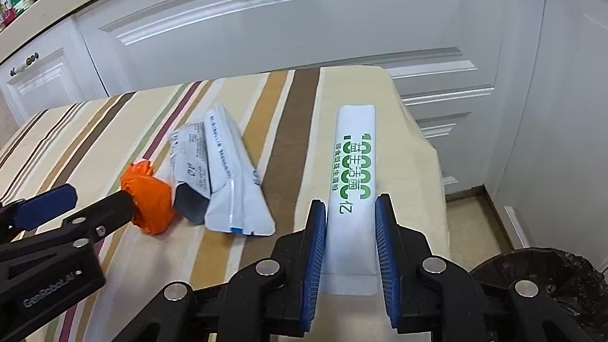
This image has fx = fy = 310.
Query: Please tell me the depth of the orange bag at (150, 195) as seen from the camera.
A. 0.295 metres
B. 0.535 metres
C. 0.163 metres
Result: C
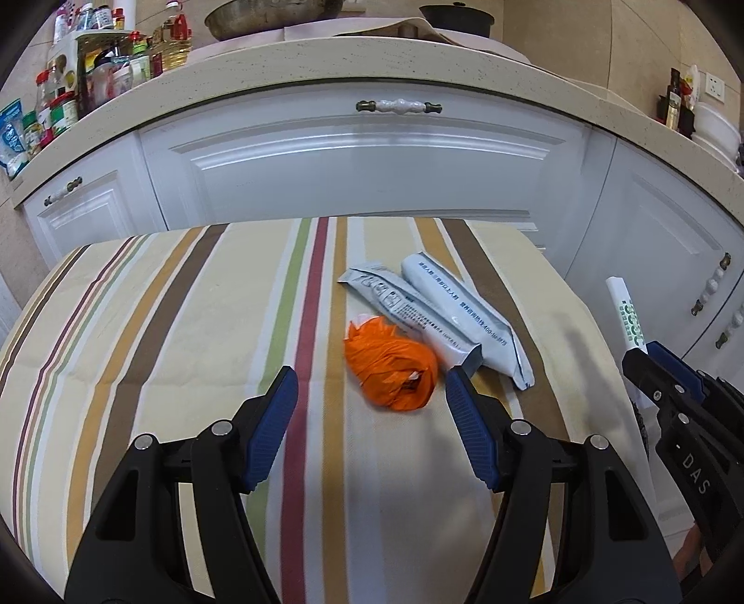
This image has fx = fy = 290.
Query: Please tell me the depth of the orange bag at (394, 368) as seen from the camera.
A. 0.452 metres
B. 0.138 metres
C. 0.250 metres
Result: B
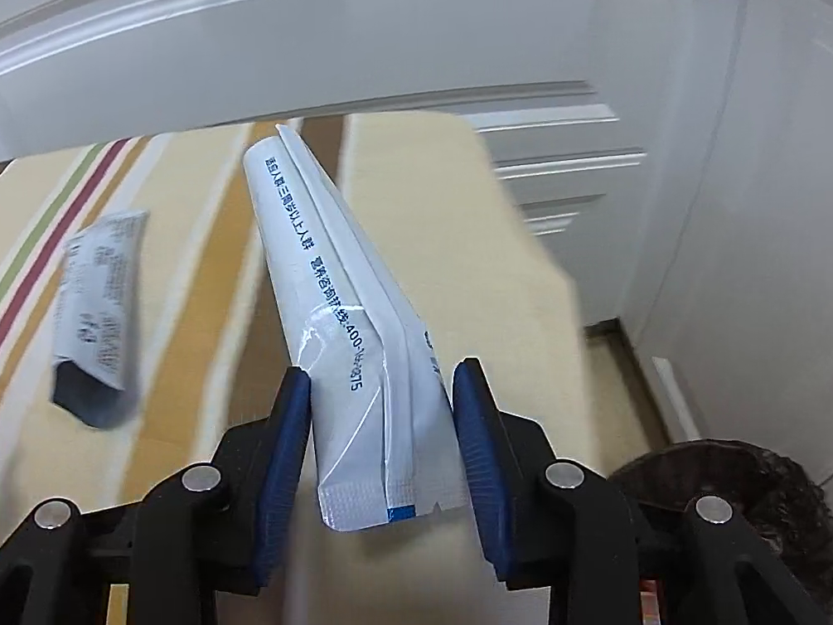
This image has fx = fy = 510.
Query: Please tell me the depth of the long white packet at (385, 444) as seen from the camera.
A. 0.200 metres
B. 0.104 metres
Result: B
